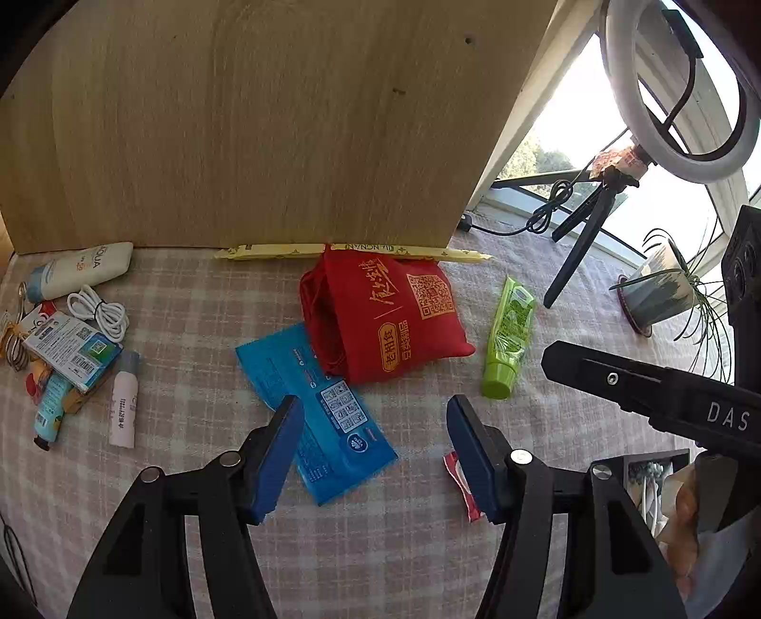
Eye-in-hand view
The estimated width of the red bag @ (379, 316) is 111 mm.
